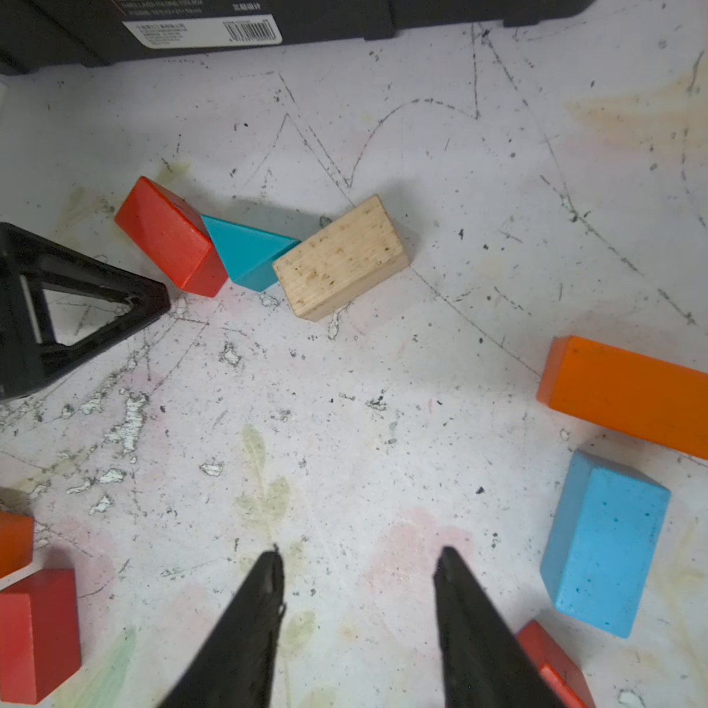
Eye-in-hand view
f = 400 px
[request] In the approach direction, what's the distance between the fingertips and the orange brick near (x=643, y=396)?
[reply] 6.9 centimeters
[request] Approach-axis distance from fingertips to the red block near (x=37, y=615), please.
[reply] 7.7 centimeters
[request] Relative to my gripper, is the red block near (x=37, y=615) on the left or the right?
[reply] left
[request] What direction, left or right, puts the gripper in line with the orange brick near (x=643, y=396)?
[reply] right
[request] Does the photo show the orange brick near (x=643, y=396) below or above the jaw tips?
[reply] above
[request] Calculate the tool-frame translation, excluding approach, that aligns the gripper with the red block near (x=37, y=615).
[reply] 18.4 centimeters to the left, then 14.4 centimeters down
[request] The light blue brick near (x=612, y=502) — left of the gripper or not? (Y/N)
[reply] N
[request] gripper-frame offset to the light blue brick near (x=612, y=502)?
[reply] 10.2 centimeters to the right, then 3.4 centimeters down, then 5.4 centimeters forward
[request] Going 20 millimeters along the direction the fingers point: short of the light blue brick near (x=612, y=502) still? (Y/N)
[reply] Y
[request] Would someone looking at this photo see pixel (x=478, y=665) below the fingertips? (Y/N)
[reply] Y
